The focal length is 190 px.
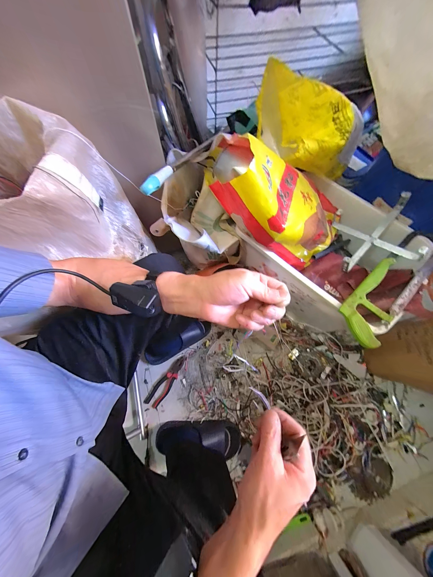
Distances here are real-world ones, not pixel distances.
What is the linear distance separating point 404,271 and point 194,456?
81.1cm

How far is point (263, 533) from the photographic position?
0.202 m

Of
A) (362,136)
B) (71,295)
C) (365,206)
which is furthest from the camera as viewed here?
(362,136)

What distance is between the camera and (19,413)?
22.0 centimetres

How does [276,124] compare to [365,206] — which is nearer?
[276,124]

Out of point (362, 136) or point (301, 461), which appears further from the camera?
point (362, 136)

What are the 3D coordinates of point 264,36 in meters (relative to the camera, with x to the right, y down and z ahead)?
(0.208, -1.085, 0.818)

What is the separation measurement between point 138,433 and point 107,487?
0.376m

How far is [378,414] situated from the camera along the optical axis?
2.128ft

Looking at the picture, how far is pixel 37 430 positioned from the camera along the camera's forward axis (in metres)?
0.235

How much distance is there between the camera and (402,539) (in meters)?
0.516

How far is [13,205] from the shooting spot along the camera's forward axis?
28.1cm

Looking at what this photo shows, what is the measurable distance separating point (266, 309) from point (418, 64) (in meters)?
0.661

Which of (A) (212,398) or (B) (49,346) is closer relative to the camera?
(B) (49,346)

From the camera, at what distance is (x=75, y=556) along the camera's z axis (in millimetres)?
258

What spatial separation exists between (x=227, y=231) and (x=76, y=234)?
0.418m

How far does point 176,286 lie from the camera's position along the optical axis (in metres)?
0.277

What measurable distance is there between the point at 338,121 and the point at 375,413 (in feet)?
3.051

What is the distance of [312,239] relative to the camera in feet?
1.867

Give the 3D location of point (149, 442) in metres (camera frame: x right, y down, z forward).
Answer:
(-0.230, 0.529, 0.653)

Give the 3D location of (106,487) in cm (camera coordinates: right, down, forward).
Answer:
(-18.1, 32.6, 31.1)

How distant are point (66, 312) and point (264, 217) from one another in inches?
18.22

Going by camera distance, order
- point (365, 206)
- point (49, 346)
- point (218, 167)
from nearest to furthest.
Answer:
point (49, 346)
point (218, 167)
point (365, 206)
